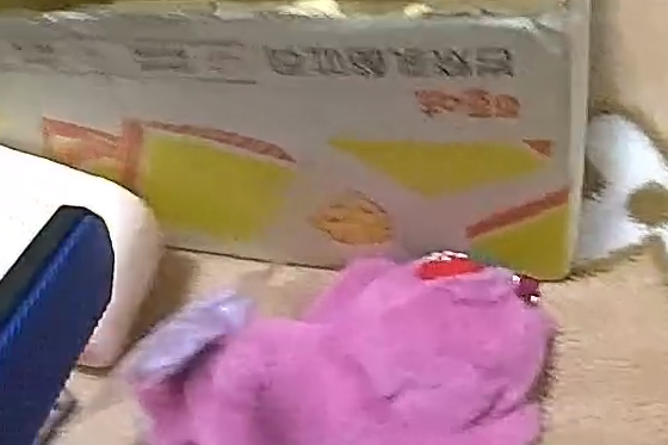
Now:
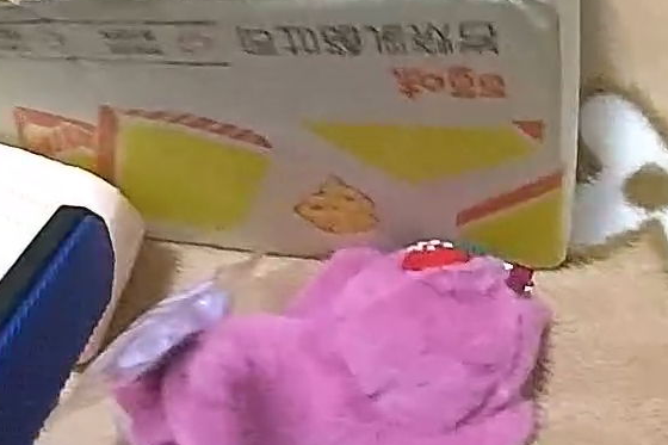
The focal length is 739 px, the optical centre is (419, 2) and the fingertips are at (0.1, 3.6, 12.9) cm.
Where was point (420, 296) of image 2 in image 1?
[435, 302]
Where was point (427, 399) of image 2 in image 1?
[440, 400]
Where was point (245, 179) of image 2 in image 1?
[267, 191]
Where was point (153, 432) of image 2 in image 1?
[175, 432]
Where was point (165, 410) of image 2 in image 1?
[188, 412]
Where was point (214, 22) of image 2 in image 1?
[243, 42]
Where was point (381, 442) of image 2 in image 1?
[395, 442]
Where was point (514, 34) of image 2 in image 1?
[529, 59]
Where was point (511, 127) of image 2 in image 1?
[522, 145]
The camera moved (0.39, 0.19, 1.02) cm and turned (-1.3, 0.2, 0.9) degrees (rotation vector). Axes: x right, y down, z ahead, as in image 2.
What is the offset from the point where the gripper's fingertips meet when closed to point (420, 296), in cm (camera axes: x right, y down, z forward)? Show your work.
Match in image 1: (435, 302)
Lens distortion: large, but it has little effect on this depth
Without the rotation = (435, 302) rotated by (1.3, -0.2, -0.9) degrees = (437, 282)
Disparity in x = 437 - 420 = 17 px
Pixels from centre = 437 - 419 = 18 px
Depth = (focal length * move right - pixels from centre * move ahead) / disparity = (739 * 0.39 - 18 * 1.02) / 17 = (288.21 - 18.36) / 17 = 269.85 / 17 = 15.9 cm
Right of the camera ≈ 0.0 cm
Down from the camera ≈ 6.7 cm
Offset = (right, down, depth) - fingertips = (0.0, 6.7, 15.9) - (0.1, 3.6, 12.9) = (-0.1, 3.1, 3.0) cm
Between the fingers? no
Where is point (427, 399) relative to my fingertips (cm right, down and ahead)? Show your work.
Match in image 1: (440, 400)
Lens distortion: too large to triangulate
Estimated depth ≈ 15.2 cm
Right of the camera ≈ 0.2 cm
Down from the camera ≈ 9.1 cm
Offset = (right, down, depth) - fingertips = (0.2, 9.1, 15.2) - (0.1, 3.6, 12.9) = (0.1, 5.5, 2.3) cm
Between the fingers? no
